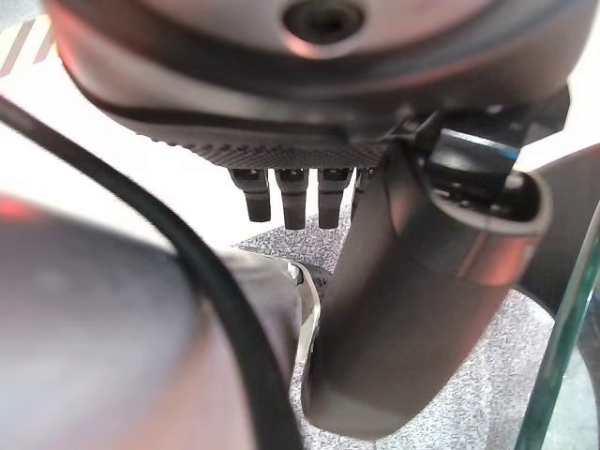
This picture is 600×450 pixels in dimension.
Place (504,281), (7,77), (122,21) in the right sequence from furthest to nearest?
(7,77) → (504,281) → (122,21)

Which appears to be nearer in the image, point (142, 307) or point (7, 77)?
point (142, 307)

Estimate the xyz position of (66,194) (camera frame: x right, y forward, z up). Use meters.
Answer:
(-0.104, 0.120, 0.018)

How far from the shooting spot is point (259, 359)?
6.3 cm

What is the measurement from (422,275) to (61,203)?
0.148m

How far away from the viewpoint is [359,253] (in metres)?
0.087

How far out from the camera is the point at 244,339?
0.063 meters

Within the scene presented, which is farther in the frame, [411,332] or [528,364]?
[528,364]

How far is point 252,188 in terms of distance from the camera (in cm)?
14.6

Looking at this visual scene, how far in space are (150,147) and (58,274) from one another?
52.5cm

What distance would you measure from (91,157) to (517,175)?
0.156 m

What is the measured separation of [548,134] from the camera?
64mm

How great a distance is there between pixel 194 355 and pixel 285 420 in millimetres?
47

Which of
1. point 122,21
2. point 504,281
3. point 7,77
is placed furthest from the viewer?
point 7,77

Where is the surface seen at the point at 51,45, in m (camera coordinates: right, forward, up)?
(-0.483, 0.515, 0.355)

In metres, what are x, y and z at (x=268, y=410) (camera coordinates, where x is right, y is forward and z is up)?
(-0.013, 0.085, -0.051)

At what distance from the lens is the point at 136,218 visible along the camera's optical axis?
9.2cm

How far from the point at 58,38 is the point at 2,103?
4.64 inches

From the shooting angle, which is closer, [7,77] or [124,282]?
[124,282]

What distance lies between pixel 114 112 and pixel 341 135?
49mm

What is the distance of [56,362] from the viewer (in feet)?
0.207

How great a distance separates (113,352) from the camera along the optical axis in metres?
0.072

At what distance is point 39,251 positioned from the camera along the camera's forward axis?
74mm
